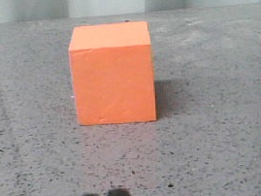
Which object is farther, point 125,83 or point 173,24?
point 173,24

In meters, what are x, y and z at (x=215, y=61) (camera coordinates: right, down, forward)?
(0.082, -0.035, 0.472)

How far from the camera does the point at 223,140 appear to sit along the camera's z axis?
0.331m

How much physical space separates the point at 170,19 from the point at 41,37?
0.167 meters

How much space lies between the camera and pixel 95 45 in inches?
13.45

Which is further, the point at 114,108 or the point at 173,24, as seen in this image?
the point at 173,24

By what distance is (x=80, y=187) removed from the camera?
0.288 metres

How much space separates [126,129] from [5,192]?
10.4 centimetres

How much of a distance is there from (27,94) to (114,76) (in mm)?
113

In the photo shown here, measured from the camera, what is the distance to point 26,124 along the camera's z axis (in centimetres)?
36.9

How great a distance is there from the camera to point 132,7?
0.668 m

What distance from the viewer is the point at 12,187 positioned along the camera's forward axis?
0.291 metres

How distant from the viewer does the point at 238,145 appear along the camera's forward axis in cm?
32.5

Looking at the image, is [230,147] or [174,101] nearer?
[230,147]

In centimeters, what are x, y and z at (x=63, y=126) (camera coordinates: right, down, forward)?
(-5.1, 2.2, 36.2)

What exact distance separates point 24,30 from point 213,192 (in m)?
0.409

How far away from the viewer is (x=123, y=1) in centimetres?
66.7
